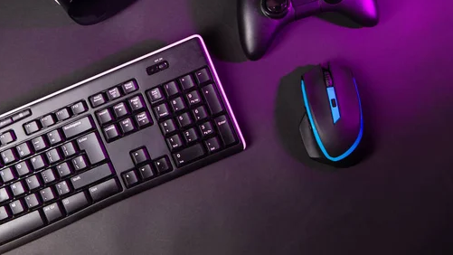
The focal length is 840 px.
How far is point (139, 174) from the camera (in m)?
0.957
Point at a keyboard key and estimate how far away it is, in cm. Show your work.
Location: (90, 176)
Edge pixels: (71, 184), (109, 168)
Size in the image = √((109 - 71)² + (184 - 168)²) = 41 px
True size ≈ 4.7 cm
Depth = focal length · true size / size in the image = 840 · 4.7 / 41 = 96.3 cm
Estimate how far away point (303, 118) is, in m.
0.975
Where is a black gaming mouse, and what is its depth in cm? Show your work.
Location: (331, 114)
Edge pixels: (328, 63), (333, 164)
Size in the image = √((333 - 328)² + (164 - 63)²) = 101 px
True size ≈ 11.3 cm
Depth = focal length · true size / size in the image = 840 · 11.3 / 101 = 94.0 cm
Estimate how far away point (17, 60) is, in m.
1.005
